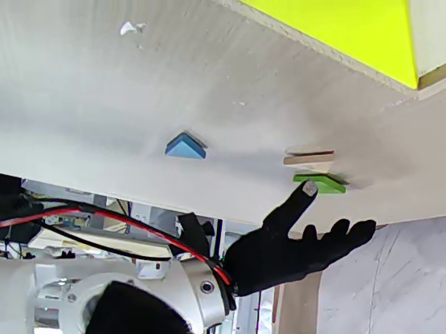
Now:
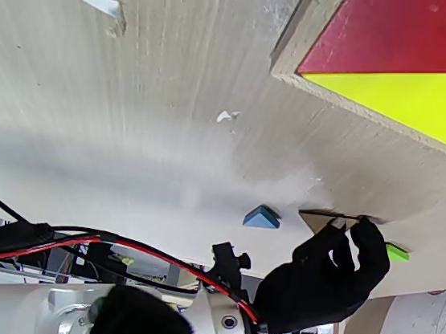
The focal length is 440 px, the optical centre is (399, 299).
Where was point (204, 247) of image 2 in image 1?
[126, 181]
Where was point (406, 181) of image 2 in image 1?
[334, 107]
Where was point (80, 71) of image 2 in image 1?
out of view
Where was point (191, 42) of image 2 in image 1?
out of view
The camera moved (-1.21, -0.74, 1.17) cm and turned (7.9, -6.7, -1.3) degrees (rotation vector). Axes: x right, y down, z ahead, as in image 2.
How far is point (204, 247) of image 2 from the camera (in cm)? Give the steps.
In image 1: (126, 181)
Lens distortion: small
With the camera's turn undone = (126, 181) rotated by (-7.9, 6.7, 1.3) degrees = (201, 244)
Disparity in x = 201 - 204 = -3 px, too small to triangulate
Depth by eye ≈ 72.3 cm
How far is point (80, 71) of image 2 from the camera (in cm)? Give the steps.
In image 1: out of view, so can't triangulate
Depth by eye ≈ 26.7 cm
